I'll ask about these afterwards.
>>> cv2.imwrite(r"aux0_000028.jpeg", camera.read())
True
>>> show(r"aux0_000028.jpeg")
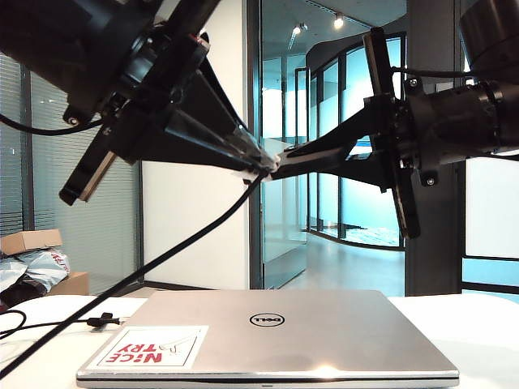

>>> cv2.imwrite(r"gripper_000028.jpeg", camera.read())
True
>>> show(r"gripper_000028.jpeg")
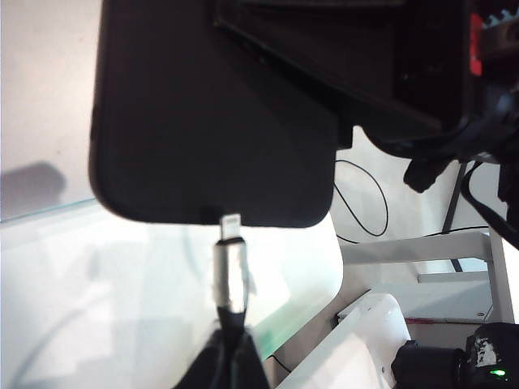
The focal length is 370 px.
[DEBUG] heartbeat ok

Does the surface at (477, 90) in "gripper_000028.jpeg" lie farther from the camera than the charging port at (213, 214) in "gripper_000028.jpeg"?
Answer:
yes
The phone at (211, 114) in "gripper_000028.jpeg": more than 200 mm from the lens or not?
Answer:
no
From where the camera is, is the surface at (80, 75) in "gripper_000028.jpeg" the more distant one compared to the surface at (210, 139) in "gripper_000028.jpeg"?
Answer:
yes
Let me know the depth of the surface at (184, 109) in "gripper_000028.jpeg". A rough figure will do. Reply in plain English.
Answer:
From where the picture was taken, the surface at (184, 109) in "gripper_000028.jpeg" is about 99 mm away.
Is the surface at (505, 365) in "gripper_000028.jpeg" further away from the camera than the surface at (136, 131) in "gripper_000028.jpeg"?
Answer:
yes
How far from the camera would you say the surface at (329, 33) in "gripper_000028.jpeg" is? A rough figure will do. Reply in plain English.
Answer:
The scene depth at the surface at (329, 33) in "gripper_000028.jpeg" is 124 mm.
